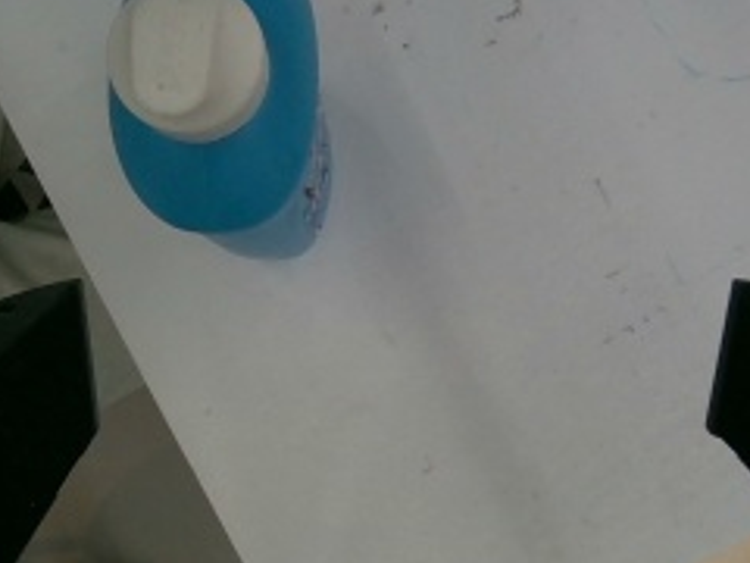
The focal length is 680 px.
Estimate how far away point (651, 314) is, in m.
0.326
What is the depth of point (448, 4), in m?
0.328
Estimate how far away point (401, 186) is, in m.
0.327
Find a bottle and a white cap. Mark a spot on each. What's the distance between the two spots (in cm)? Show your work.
Bottle: pixel (217, 126), depth ≈ 14.2 cm
White cap: pixel (185, 48), depth ≈ 13.1 cm
Gap across the image ≈ 1.3 cm
Depth gap = 14.2 - 13.1 = 1.1 cm
Distance = √(gap across the image² + depth gap²) = √(1.3² + 1.1²) = 1.7 cm
